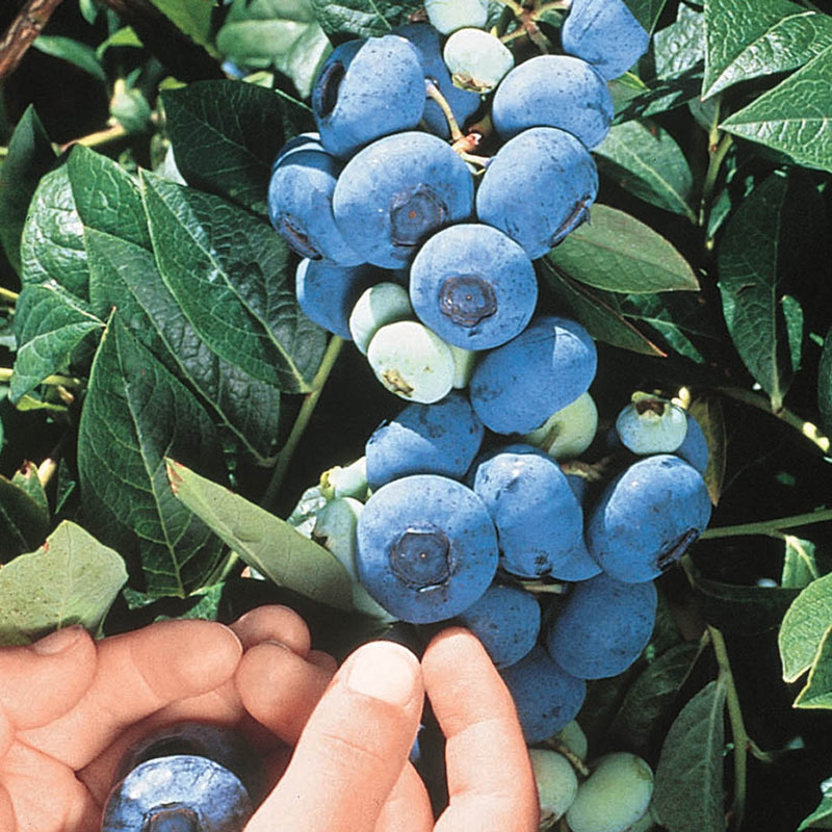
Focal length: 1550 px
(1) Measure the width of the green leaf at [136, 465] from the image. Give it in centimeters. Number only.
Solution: 2.4
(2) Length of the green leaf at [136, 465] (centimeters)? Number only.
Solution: 4.8
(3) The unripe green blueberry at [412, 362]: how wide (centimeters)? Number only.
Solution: 1.4
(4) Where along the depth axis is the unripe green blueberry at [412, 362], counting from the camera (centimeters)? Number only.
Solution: 22.6
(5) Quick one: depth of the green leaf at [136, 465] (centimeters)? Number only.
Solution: 26.1
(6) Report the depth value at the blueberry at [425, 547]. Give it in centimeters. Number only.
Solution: 22.4
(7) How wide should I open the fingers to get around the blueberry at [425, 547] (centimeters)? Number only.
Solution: 2.1
